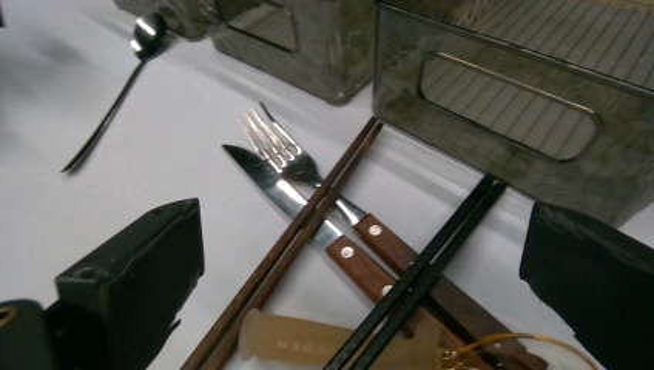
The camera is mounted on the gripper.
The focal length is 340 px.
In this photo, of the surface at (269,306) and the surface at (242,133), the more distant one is the surface at (242,133).
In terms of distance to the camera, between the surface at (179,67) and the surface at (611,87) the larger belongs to the surface at (179,67).
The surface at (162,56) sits 0.304 metres from the camera.
